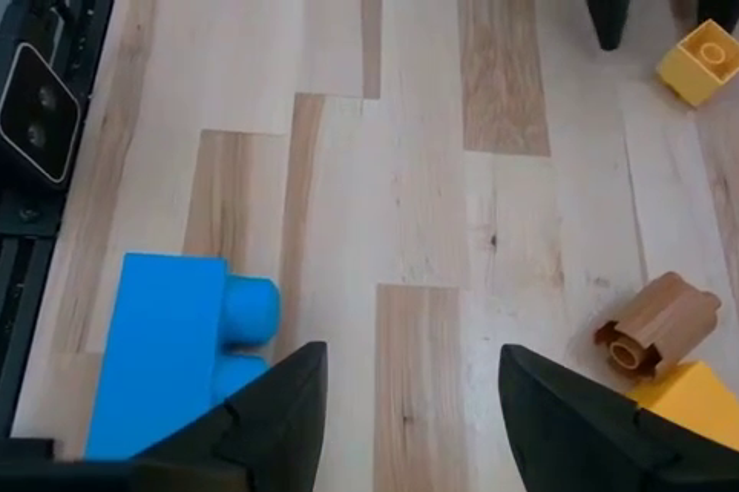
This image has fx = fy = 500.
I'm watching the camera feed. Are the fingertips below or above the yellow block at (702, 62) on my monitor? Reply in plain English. In the shot, the fingertips are below the yellow block at (702, 62).
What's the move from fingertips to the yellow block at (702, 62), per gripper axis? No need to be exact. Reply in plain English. Relative to the gripper's fingertips, the yellow block at (702, 62) is positioned 17 centimeters right, 7 centimeters up and 20 centimeters forward.
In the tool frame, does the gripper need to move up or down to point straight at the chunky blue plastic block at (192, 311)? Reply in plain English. To aim directly at the chunky blue plastic block at (192, 311), the end effector must shift, in its own frame, down.
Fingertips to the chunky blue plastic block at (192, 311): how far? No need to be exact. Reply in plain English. The chunky blue plastic block at (192, 311) is located 11 centimeters from the end effector's fingertips.
